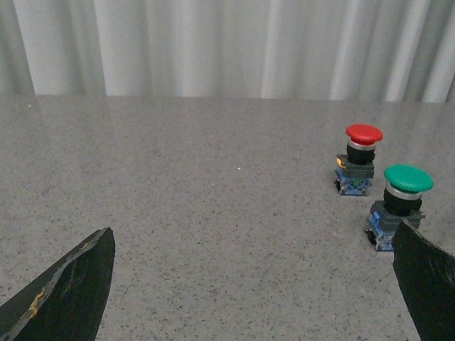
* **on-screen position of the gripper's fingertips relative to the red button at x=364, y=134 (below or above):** below
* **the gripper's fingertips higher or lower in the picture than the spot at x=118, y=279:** higher
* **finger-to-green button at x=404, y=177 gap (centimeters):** 23.3
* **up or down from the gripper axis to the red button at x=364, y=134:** down
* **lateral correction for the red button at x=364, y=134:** right
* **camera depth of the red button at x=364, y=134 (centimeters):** 35.6
